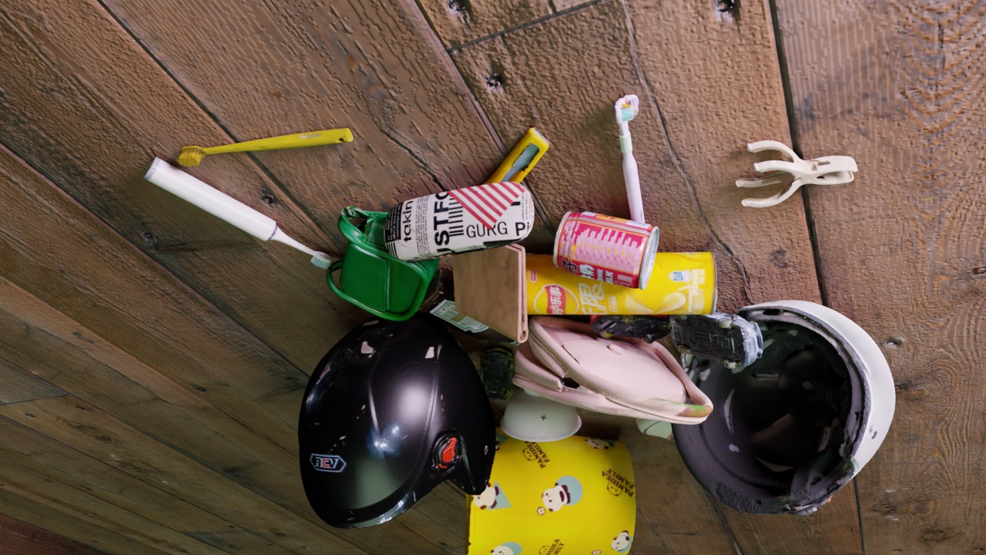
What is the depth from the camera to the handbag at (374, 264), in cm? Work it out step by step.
Edge pixels: (337, 224), (438, 269)
True size parallel to the image plane ≈ 12.4 cm
Apparent size = √((438 - 337)² + (269 - 224)²) = 111 px
Focal length ≈ 710 px
Depth = focal length × true size / apparent size = 710 × 12.4 / 111 = 79.3 cm
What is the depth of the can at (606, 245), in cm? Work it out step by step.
Edge pixels: (555, 237), (655, 259)
True size parallel to the image plane ≈ 10.3 cm
Apparent size = √((655 - 555)² + (259 - 237)²) = 102 px
Depth = focal length × true size / apparent size = 710 × 10.3 / 102 = 71.7 cm
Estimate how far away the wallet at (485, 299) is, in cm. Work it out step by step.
Edge pixels: (515, 244), (515, 341)
True size parallel to the image plane ≈ 10.6 cm
Apparent size = 341 - 244 = 97 px
Depth = focal length × true size / apparent size = 710 × 10.6 / 97 = 77.6 cm
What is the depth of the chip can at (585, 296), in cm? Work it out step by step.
Edge pixels: (525, 284), (716, 282)
True size parallel to the image plane ≈ 21.0 cm
Apparent size = √((716 - 525)² + (284 - 282)²) = 191 px
Depth = focal length × true size / apparent size = 710 × 21.0 / 191 = 78.1 cm
